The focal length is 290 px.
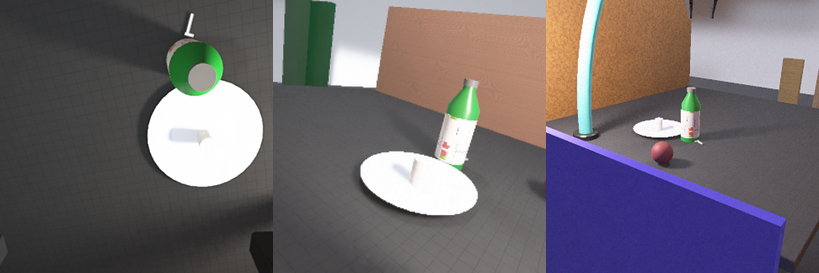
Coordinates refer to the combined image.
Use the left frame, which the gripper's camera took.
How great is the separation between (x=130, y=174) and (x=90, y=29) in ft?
0.882

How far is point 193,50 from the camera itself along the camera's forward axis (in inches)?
13.38

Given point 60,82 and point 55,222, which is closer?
point 60,82

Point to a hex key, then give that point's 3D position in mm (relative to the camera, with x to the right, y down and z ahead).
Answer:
[189,26], at (84, -174, 460)

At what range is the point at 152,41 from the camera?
47.8 cm

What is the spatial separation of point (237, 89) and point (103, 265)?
1.529ft

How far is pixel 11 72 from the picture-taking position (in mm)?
512

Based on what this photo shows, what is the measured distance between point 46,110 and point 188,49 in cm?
29.7

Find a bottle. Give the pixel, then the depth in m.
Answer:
[197, 72], 0.307 m

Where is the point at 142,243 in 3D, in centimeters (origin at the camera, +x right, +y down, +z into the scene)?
(1.3, 22.9, 62.3)

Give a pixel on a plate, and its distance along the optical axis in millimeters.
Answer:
[212, 115], 510 millimeters

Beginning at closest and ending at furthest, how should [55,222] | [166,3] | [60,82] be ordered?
[166,3]
[60,82]
[55,222]

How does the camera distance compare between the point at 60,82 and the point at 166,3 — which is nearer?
the point at 166,3

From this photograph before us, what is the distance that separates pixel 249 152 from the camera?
520 millimetres

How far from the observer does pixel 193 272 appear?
0.642 meters

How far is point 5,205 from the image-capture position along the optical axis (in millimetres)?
611

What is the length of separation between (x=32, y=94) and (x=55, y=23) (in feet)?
0.424

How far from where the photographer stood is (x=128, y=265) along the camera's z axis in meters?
0.646

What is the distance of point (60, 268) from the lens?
66.1 cm

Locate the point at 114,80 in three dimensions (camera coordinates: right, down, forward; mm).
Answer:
(-37, -96, 505)
